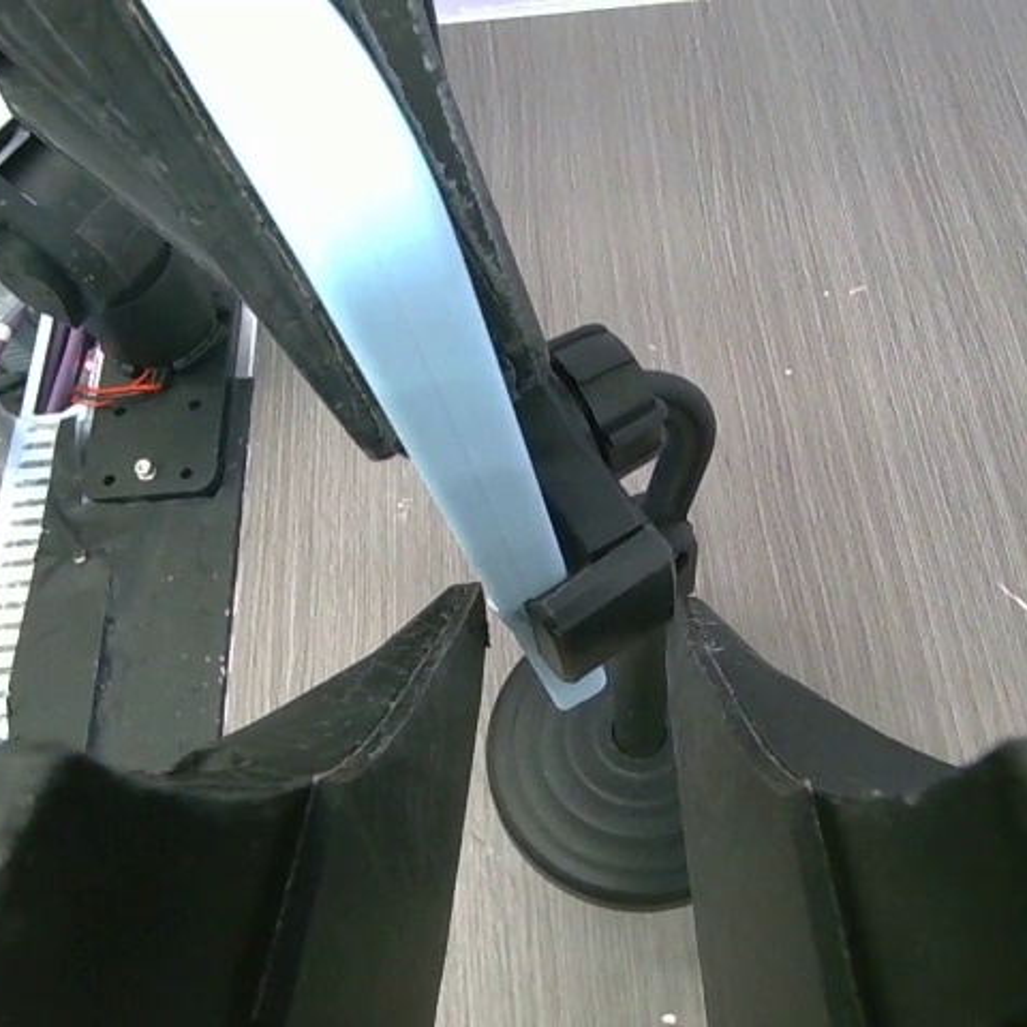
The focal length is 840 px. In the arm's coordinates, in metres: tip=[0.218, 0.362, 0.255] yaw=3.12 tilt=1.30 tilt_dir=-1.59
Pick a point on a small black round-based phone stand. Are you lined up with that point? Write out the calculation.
Small black round-based phone stand: at (617, 803)
Where the gripper would land if lowered vertically: (571, 613)
Gap right in the image ≈ 0.011 m
Gap up in the image ≈ -0.014 m
Image right, in the arm's axes = (cos(yaw), sin(yaw)) = (cos(3.12), sin(3.12)) = (-1.000, 0.022)
Image up, in the arm's axes = (-sin(yaw), cos(yaw)) = (-0.022, -1.000)
Move = gap right × image right + gap up × image up = 0.011 × (-1.000, 0.022) + (-0.014) × (-0.022, -1.000) = (-0.011, 0.014) m
Goal = tip + move = (0.218, 0.362) + (-0.011, 0.014) = (0.207, 0.376) m
Length of the move = √((-0.011)² + 0.014²) = 0.018 m
Lined up (within 0.02 m)? 0.018 < 0.02, so yes
